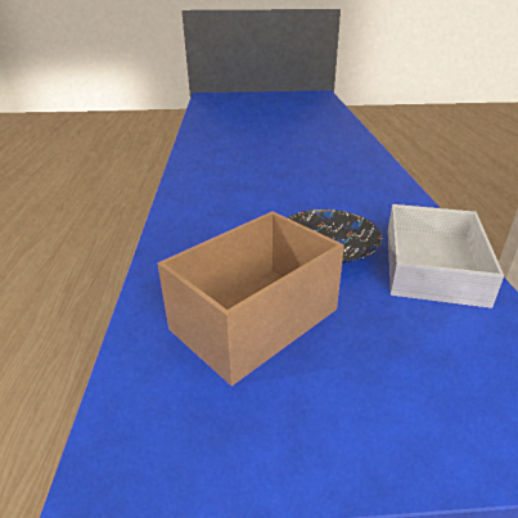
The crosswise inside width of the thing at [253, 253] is 12 cm.
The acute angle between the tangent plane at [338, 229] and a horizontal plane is 2°.
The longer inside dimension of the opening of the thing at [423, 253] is 19 cm.
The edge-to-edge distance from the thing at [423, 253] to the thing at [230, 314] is 9 cm.
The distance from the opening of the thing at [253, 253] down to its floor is 11 cm.
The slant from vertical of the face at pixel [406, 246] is 90°.
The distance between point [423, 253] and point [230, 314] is 43 cm.
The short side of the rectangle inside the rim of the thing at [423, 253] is 14 cm.
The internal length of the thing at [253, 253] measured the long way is 19 cm.
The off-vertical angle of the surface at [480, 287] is 0°.
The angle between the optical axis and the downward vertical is 56°.
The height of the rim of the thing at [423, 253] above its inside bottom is 5 cm.
